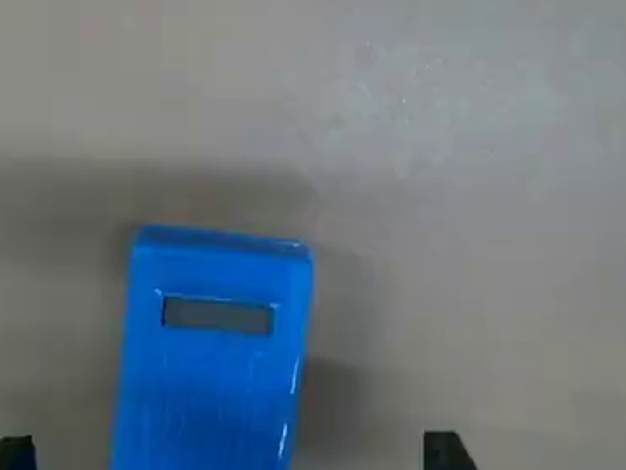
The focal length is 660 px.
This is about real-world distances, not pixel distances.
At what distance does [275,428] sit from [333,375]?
39mm

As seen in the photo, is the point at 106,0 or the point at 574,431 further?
the point at 574,431

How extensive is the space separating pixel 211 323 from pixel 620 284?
133 mm

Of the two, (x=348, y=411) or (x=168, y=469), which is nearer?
(x=168, y=469)

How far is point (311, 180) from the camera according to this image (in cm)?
21.1

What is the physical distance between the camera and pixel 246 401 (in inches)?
7.24

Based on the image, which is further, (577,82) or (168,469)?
(577,82)

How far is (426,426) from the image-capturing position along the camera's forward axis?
22.3 centimetres

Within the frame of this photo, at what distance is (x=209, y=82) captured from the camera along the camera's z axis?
20.5 centimetres

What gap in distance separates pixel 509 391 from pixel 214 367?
0.101m

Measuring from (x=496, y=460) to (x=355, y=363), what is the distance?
0.058 metres

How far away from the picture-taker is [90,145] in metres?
0.206

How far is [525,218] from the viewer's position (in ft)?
0.706

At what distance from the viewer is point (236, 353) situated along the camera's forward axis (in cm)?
18.2

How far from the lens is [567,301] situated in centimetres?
21.9

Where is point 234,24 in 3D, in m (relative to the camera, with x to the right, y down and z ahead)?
(-0.025, -0.066, 0.204)

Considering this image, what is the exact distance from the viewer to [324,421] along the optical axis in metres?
0.221

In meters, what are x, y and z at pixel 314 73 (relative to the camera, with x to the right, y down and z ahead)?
(0.000, -0.051, 0.207)

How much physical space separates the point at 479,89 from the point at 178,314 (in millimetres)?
116

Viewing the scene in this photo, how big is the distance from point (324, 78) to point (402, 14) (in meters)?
0.032

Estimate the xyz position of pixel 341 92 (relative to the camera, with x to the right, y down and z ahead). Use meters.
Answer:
(0.009, -0.045, 0.208)
